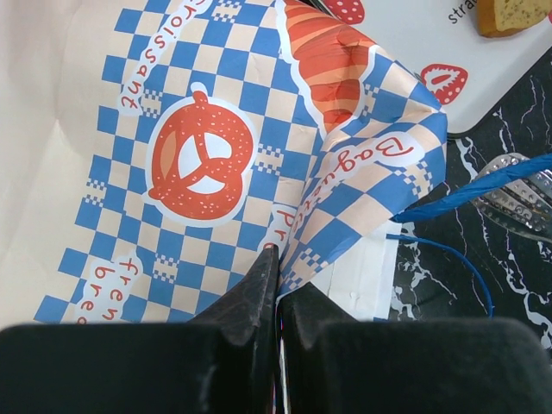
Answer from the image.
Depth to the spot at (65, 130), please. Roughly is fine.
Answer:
about 19 centimeters
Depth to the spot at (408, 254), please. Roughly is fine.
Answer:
about 37 centimeters
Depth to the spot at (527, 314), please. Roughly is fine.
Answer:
about 38 centimeters
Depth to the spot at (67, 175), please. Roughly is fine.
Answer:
about 19 centimeters
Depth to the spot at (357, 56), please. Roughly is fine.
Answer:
about 14 centimeters
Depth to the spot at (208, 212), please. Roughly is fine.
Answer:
about 16 centimeters
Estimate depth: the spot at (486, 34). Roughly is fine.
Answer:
about 41 centimeters
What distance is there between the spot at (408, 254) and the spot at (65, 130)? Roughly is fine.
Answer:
about 31 centimeters
